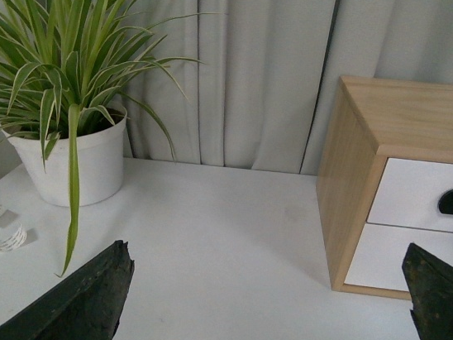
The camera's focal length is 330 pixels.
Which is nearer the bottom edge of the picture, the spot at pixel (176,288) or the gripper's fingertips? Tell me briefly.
The spot at pixel (176,288) is nearer the bottom of the picture than the gripper's fingertips.
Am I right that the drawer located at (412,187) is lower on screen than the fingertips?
No.
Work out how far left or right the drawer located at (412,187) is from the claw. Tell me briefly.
Best guess: 16.9cm right.
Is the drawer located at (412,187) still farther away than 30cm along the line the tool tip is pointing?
No.
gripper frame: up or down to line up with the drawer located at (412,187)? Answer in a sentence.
Move down.
